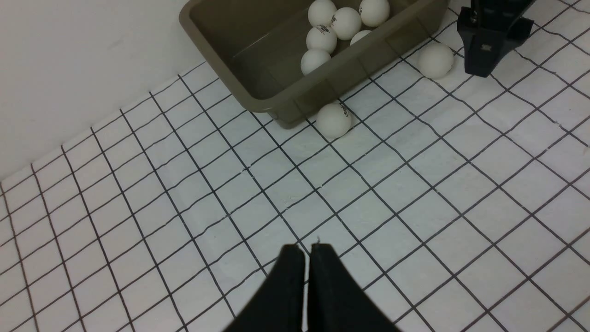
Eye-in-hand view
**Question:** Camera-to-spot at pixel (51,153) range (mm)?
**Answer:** 583 millimetres.

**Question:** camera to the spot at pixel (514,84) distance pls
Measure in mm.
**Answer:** 466 millimetres.

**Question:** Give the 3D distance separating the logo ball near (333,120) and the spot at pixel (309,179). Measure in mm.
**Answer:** 72 millimetres.

